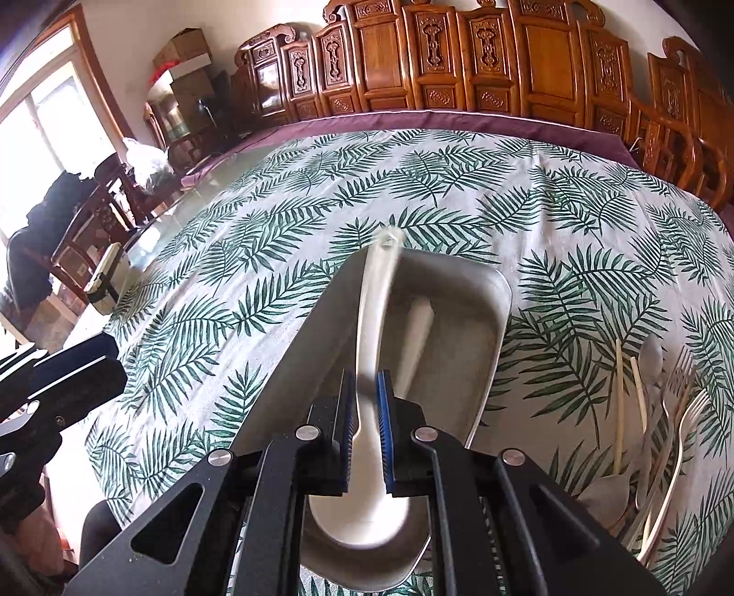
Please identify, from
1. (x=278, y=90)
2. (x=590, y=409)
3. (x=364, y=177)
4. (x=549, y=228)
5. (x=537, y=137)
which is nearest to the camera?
(x=590, y=409)

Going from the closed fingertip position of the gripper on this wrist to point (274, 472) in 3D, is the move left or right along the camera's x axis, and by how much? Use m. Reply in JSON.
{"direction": "left", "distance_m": 0.024}

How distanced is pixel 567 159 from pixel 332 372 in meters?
0.488

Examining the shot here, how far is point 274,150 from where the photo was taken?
0.629 m

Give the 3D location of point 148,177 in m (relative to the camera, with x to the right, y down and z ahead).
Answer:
(-1.326, -0.809, 1.201)

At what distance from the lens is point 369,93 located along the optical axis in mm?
1001

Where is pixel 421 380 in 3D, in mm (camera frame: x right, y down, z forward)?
(40, 51, 195)

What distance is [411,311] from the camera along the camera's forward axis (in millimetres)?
226

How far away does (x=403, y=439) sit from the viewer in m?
0.081

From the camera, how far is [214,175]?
0.658 m

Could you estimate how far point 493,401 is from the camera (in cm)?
17.4

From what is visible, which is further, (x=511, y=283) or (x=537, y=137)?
(x=537, y=137)

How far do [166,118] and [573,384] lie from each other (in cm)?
214.2

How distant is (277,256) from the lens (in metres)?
0.327

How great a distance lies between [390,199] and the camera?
1.127ft

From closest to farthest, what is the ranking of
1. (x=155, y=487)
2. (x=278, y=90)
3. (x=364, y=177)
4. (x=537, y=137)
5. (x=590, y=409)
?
(x=590, y=409)
(x=155, y=487)
(x=364, y=177)
(x=537, y=137)
(x=278, y=90)

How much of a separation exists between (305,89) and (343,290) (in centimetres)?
146.3

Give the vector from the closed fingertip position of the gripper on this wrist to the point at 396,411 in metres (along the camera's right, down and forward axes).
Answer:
(0.010, -0.001, -0.034)

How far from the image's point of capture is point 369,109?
1.060 metres

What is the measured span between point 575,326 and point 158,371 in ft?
1.408

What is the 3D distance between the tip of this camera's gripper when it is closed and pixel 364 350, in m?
0.018

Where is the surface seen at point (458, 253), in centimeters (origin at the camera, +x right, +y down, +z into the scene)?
(9.0, -5.4, 26.0)

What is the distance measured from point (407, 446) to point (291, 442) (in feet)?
0.113

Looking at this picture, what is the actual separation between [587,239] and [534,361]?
175mm

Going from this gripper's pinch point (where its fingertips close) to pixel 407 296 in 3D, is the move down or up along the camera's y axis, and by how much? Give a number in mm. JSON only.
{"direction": "up", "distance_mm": 47}

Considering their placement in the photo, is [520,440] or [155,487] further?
[155,487]

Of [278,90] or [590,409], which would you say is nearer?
[590,409]
